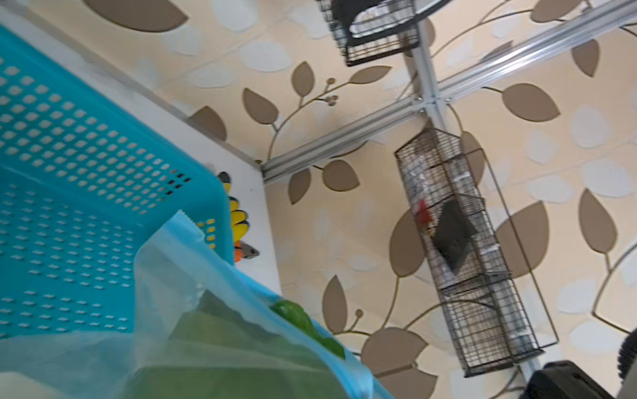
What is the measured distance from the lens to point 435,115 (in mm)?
762

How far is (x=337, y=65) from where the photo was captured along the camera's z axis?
67.4 centimetres

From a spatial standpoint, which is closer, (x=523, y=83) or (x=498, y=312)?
(x=498, y=312)

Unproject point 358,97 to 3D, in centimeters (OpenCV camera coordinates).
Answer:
(8.7, -19.6, 76.5)

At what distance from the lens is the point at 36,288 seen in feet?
1.19

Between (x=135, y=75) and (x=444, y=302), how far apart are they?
58.7 cm

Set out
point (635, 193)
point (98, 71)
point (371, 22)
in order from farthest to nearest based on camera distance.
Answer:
point (635, 193), point (98, 71), point (371, 22)

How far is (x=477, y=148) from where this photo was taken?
0.73m

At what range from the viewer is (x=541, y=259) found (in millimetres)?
619

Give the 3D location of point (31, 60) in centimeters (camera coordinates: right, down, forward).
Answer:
(-22.0, -10.1, 32.2)

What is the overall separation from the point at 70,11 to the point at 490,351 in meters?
0.75

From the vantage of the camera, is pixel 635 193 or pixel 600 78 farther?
pixel 600 78

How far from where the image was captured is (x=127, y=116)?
0.39m

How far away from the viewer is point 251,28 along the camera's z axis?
57.2 cm

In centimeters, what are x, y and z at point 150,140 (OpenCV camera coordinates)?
(-16.9, -5.6, 40.9)

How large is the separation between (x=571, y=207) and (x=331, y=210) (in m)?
0.48

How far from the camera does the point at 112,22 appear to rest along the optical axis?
52.2cm

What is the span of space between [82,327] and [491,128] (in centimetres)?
72.0

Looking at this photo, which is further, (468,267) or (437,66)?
(437,66)

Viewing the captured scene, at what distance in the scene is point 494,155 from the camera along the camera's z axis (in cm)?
70.8

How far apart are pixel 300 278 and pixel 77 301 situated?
1.577 ft

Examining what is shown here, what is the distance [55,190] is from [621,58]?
0.92 metres

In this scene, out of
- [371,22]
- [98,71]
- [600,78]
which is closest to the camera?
[371,22]
